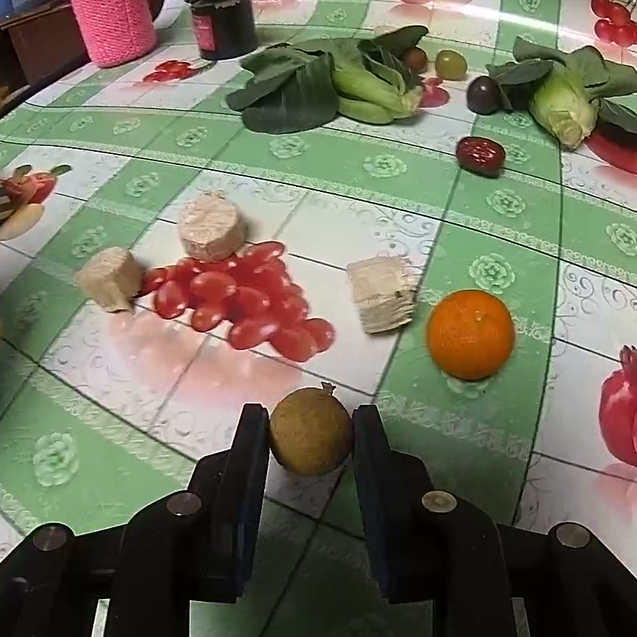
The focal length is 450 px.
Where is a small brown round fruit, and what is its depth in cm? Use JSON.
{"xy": [311, 432], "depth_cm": 10.9}
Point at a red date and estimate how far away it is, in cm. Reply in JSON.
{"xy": [479, 156], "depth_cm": 21.2}
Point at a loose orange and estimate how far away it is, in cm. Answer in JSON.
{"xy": [471, 335], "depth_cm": 13.8}
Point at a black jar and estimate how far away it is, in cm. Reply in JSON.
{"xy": [222, 20], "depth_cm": 33.3}
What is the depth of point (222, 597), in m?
0.066
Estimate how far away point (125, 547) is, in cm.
6.4
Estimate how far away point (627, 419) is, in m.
0.133
